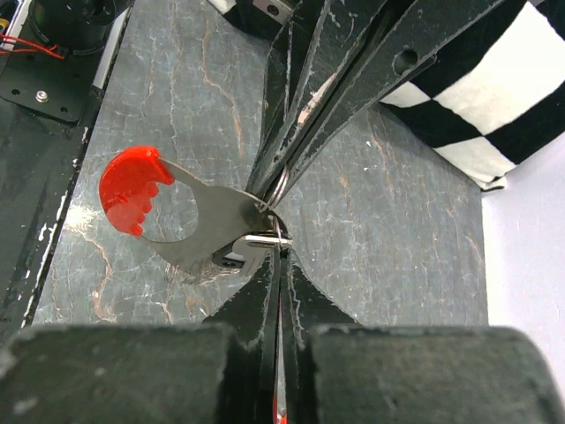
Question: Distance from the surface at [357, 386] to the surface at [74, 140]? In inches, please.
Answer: Around 16.2 inches

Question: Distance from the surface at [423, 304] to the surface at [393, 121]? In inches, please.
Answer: Around 12.3 inches

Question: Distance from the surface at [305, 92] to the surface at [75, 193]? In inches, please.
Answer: Around 12.1 inches

